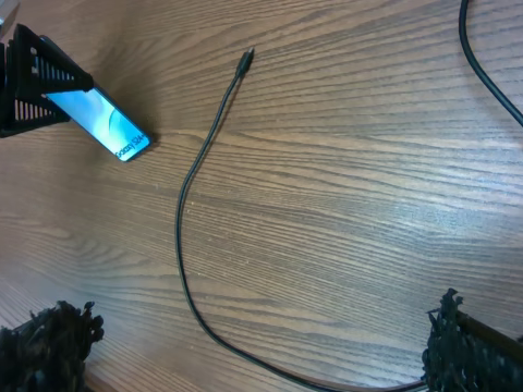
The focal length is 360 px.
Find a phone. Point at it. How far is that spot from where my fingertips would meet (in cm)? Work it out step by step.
Where the fingertips would meet: pixel (262, 323), depth ~ 9.5 cm
Phone: pixel (89, 107), depth ~ 41.8 cm
Ahead = object depth - fingertip depth = 41.8 - 9.5 = 32.3 cm
Right of the fingertips ~ -20.5 cm
Down from the fingertips ~ -13.8 cm
Straight-line distance = sqrt(ahead**2 + right**2 + down**2) = sqrt(32.3**2 + (-20.5)**2 + (-13.8)**2) = 40.7 cm
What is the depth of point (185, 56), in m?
0.430
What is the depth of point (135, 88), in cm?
47.7
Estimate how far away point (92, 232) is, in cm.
51.1
